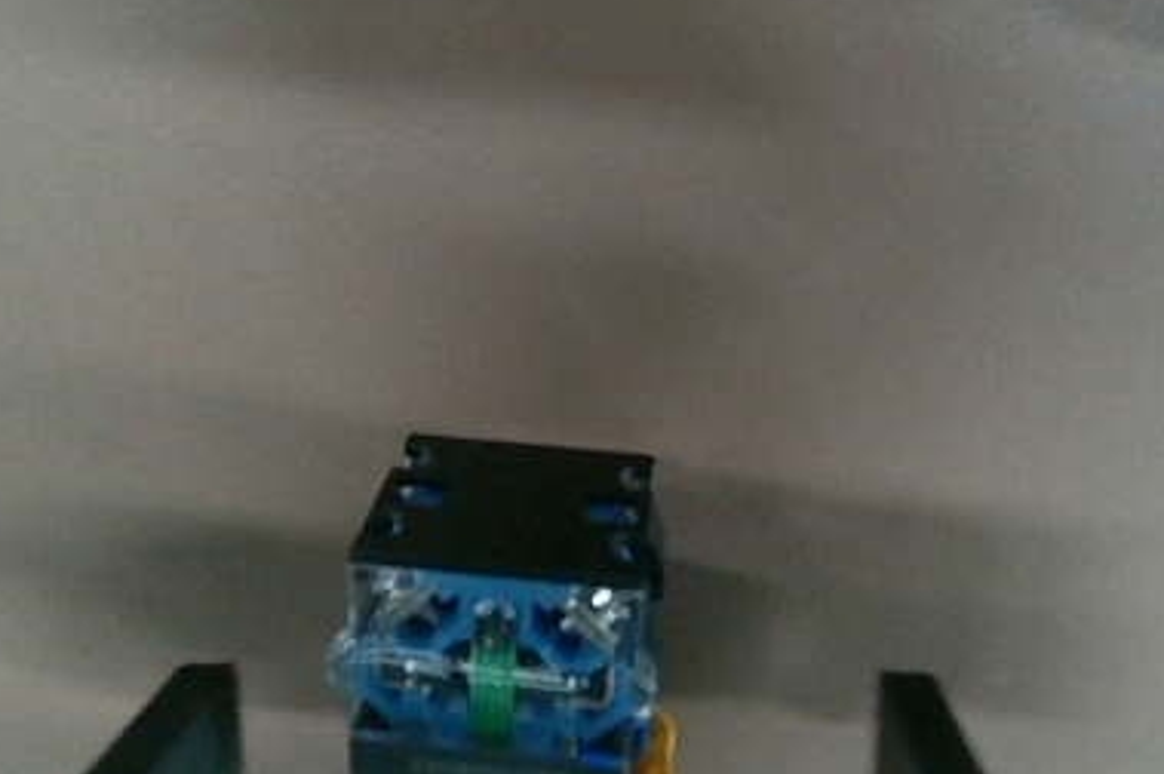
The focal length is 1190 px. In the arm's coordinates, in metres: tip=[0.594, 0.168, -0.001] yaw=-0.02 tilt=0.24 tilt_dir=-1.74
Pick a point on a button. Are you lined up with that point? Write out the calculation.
Button: pixel (499, 686)
Going straight down, the gripper lands at: (568, 707)
Error right in the image ≈ -0.004 m
Error up in the image ≈ 0.023 m
Image right, in the arm's axes = (cos(yaw), sin(yaw)) = (cos(-0.02), sin(-0.02)) = (1.000, -0.020)
Image up, in the arm's axes = (-sin(yaw), cos(yaw)) = (0.020, 1.000)
Move = error right × image right + error up × image up = -0.004 × (1.000, -0.020) + 0.023 × (0.020, 1.000) = (-0.004, 0.023) m
New position = tip + move = (0.594, 0.168) + (-0.004, 0.023) = (0.590, 0.191) m
Length of the move = √((-0.004)² + 0.023²) = 0.023 m
Lined up (within 0.02 m)? 0.023 ≥ 0.02, so no
